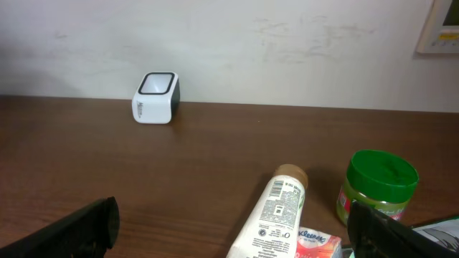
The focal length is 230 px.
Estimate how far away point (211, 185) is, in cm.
35.7
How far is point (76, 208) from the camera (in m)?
0.32
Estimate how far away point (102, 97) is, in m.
0.68
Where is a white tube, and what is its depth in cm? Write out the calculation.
Location: (265, 240)
Opposite edges: (254, 207), (298, 233)
Apparent span = sqrt((298 - 254)^2 + (233 - 207)^2) = 51 px
Actual span ≈ 5.4 cm
Distance from the camera = focal length * actual span / apparent span = 230 * 5.4 / 51 = 24.4 cm
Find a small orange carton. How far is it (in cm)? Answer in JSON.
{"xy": [318, 244], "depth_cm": 23.6}
